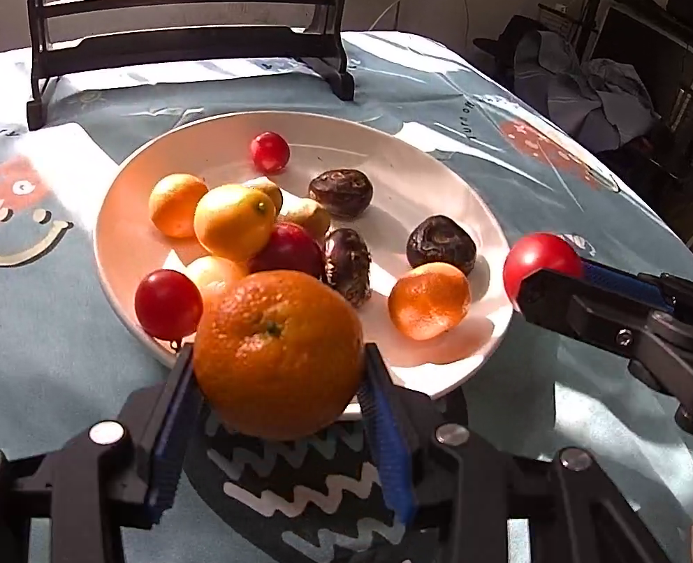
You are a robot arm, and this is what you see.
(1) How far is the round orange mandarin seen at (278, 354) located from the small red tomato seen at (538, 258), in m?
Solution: Looks like 0.095 m.
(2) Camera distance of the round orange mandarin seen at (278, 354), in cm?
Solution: The round orange mandarin seen at (278, 354) sits about 9.7 cm away.
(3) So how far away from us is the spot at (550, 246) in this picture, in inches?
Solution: Estimated at 5.4 in.
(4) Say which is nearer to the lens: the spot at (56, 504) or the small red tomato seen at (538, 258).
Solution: The nearer one is the spot at (56, 504).
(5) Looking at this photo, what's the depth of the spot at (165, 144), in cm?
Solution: It's 27.3 cm away.
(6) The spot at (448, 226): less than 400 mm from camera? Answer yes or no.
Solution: Yes
